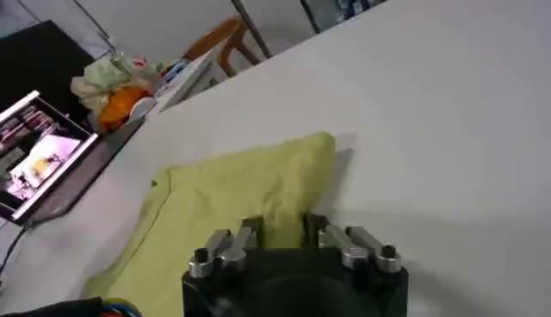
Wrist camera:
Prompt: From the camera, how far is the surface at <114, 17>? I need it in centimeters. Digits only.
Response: 217.7

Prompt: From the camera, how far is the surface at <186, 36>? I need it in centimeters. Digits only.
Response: 212.9

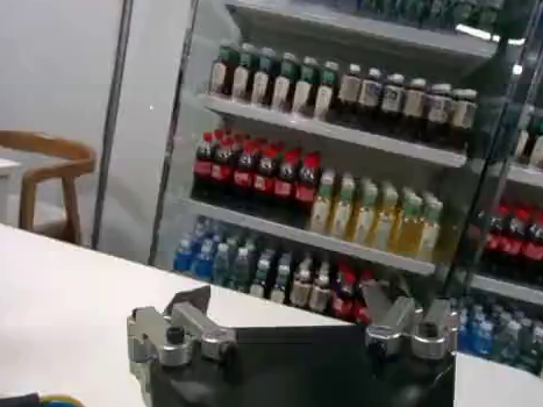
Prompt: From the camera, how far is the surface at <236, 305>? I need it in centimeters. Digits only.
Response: 54.6

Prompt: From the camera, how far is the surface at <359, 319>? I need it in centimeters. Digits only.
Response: 129.2

